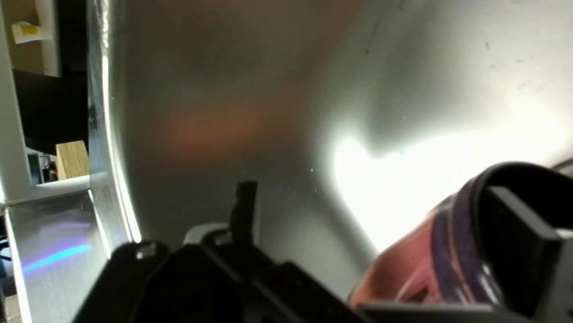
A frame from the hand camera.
(1) Which lies at the greater depth: the surface at (458, 134) or the single stainless-steel sink at pixel (545, 9)? Reply in plain English.
Solution: Seen from the camera, of the surface at (458, 134) and the single stainless-steel sink at pixel (545, 9) the further one is the surface at (458, 134).
(2) From the camera's point of view, which is nearer: the surface at (571, 14) or the surface at (376, 70)? Reply in plain English.
Solution: Comparing how far the surface at (571, 14) and the surface at (376, 70) are from the camera, the nearer is the surface at (571, 14).
(3) Am I right that the surface at (565, 13) is closer to the camera than the surface at (318, 17), or not?
Solution: yes
